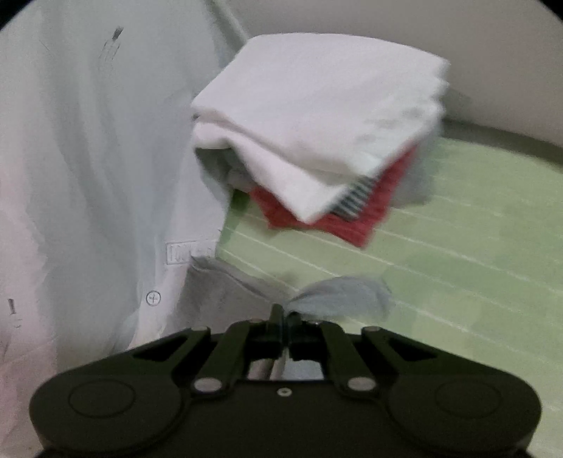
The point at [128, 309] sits 42.6 cm from the camera.
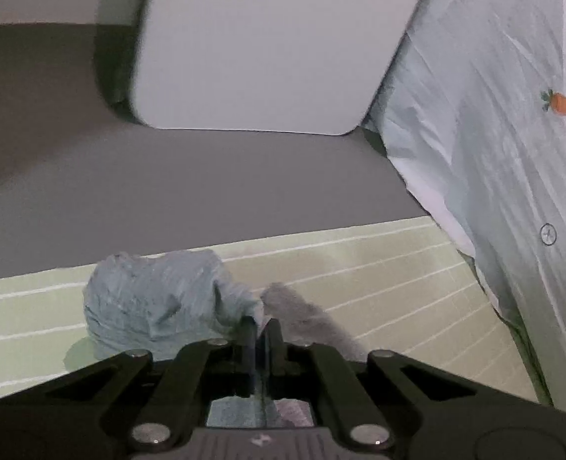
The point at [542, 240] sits 43.8 cm from the camera.
